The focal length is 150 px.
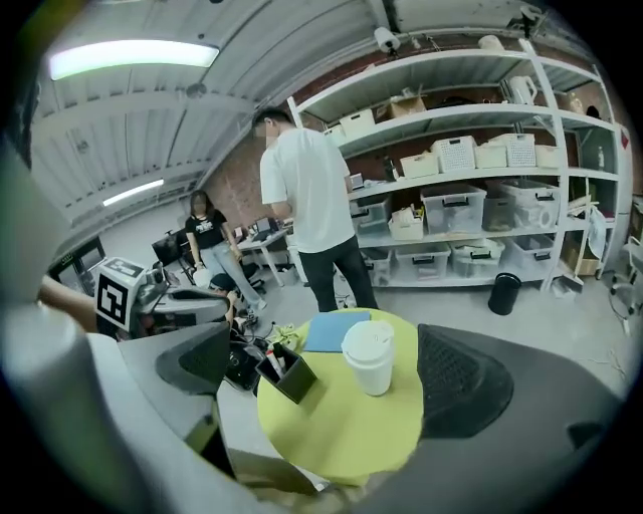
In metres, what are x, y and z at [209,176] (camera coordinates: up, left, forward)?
(1.691, 2.463, 2.702)

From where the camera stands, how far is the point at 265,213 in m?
2.498

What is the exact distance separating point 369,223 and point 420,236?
1.479 feet

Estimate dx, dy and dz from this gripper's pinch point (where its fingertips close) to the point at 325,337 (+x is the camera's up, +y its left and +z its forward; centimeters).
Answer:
(-22.2, -1.9, 34.6)

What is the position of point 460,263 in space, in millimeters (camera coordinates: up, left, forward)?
(-87, -1111, 961)

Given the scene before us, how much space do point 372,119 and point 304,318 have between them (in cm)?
186.6

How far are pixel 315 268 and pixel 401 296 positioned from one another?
0.972m

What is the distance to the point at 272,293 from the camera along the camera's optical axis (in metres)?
2.196

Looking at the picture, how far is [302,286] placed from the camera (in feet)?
6.946

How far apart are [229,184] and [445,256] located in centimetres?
348.7

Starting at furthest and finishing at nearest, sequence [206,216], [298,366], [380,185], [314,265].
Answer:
[206,216], [380,185], [314,265], [298,366]

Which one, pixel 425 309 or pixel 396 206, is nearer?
pixel 425 309

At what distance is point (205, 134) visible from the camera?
1727mm

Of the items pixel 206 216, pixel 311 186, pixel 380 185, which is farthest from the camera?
pixel 206 216

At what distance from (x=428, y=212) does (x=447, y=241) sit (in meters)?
0.378

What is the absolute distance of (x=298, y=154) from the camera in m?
0.617

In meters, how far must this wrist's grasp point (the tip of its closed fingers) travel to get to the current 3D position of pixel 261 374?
0.315

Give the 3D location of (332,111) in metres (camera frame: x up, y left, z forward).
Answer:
(1.319, -0.101, 1.118)

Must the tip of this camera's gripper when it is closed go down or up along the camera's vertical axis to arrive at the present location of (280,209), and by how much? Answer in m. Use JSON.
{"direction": "up", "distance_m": 0.260}

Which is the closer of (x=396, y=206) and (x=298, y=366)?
(x=298, y=366)

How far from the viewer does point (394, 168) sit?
101.7 centimetres

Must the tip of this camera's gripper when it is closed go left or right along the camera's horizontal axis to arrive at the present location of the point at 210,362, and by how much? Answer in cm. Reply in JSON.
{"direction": "left", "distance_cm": 4.6}

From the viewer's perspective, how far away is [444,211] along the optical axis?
819 millimetres

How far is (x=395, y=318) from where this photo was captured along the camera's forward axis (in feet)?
1.464

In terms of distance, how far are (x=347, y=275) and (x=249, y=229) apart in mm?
2527

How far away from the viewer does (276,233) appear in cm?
222.4

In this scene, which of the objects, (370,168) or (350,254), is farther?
(370,168)
